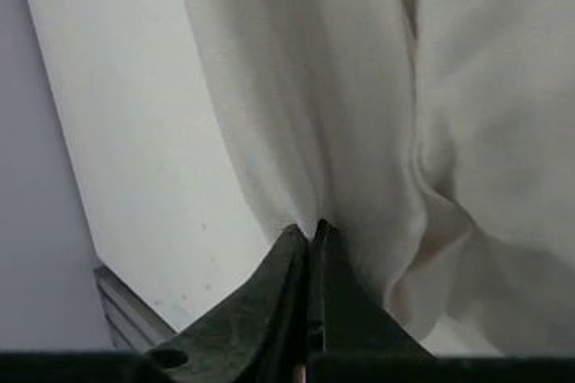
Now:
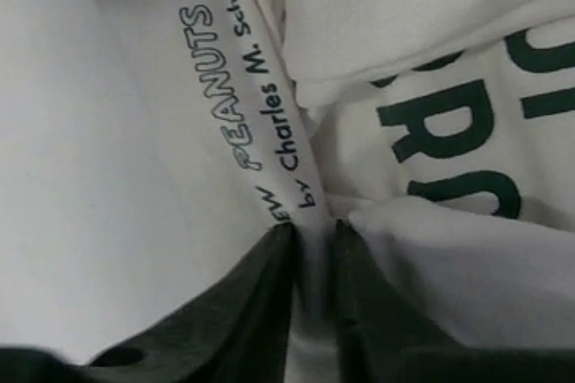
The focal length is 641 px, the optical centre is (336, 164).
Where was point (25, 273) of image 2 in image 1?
[162, 38]
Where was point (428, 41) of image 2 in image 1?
moved
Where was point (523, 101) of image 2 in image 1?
moved
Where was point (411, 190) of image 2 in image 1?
moved
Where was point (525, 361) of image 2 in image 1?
on the gripper
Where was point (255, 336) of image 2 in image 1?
on the gripper
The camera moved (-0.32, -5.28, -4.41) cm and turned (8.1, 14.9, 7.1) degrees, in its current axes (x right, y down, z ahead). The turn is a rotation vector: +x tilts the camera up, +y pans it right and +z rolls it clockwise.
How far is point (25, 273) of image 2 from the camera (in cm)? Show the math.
Match in image 1: (162, 38)
Lens distortion: small
Without the rotation = (162, 38) rotated by (-8.1, -14.9, -7.1) degrees = (-41, 157)
Disparity in y = 157 - 273 = -116 px
Pixels from centre = 157 - 164 = -7 px
Depth = (focal length * move down - pixels from centre * move ahead) / disparity = (641 * (-5.28) - (-7) * (-4.41)) / (-116) = (-3384.48 - 30.87) / (-116) = -3415.35 / (-116) = 29.4 cm
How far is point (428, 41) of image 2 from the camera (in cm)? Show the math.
Match in image 1: it moved, so can't triangulate
Depth by eye ~ 11.4 cm
